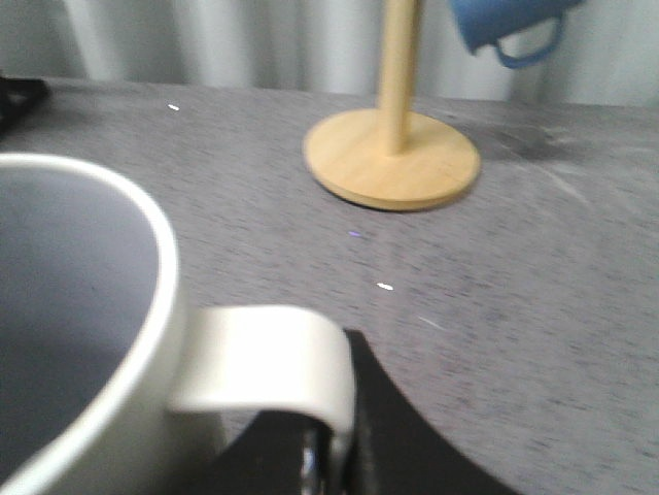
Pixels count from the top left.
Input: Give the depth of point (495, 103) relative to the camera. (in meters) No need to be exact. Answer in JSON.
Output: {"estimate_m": 0.47}
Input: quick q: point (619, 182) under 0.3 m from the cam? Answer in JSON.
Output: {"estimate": false}
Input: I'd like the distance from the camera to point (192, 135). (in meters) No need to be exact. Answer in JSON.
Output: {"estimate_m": 0.42}
